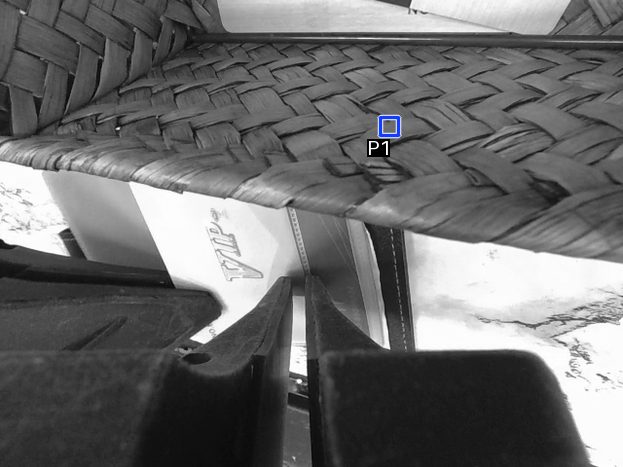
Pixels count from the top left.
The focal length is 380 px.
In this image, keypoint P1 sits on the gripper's right.
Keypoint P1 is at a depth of 7 cm.
